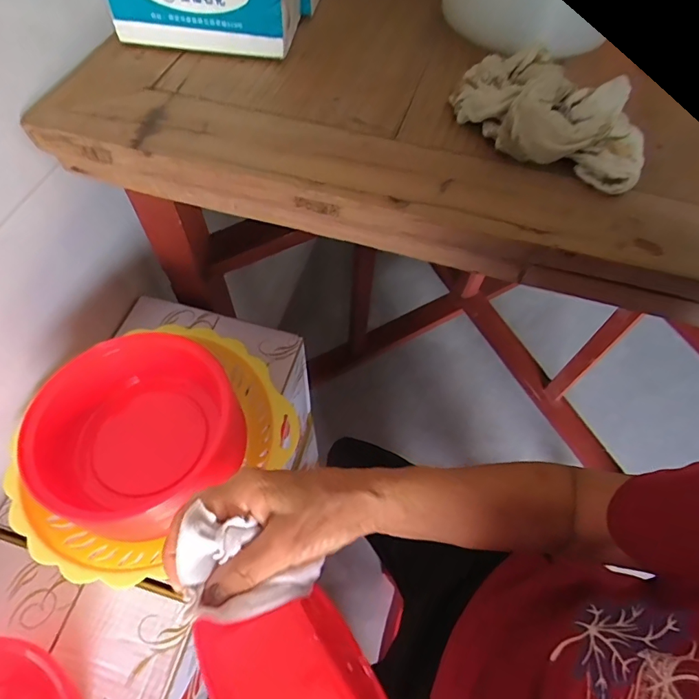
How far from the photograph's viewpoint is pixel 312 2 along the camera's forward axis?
0.460 metres

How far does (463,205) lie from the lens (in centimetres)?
33.3

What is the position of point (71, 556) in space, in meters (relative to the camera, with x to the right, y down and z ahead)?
(-0.234, 0.174, 0.380)

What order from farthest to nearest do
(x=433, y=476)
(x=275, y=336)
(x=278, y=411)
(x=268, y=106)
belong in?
(x=275, y=336), (x=278, y=411), (x=268, y=106), (x=433, y=476)

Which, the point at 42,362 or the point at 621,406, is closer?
the point at 42,362

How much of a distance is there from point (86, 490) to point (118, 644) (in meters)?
0.147

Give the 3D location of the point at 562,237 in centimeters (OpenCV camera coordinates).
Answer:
(15.2, -8.0, 32.1)

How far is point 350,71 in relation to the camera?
16.39 inches

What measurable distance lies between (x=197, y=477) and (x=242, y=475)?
12.7 cm

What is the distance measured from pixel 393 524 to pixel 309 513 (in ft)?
0.208

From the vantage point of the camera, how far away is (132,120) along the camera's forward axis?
1.203ft

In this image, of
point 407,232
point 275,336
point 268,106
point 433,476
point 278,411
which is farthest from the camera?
point 275,336

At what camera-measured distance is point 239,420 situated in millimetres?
432

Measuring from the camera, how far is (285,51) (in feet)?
1.370

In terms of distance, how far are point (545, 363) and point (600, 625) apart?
3.191 ft

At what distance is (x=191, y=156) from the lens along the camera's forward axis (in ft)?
1.150

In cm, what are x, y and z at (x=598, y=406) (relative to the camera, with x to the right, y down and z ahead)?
(68.6, 15.8, 124.2)

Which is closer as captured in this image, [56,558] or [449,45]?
[56,558]

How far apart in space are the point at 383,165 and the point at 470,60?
189mm

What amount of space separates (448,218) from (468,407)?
2.746ft

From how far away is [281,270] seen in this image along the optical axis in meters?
1.479

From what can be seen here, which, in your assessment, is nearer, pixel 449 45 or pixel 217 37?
pixel 217 37

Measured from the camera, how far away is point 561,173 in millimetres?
364
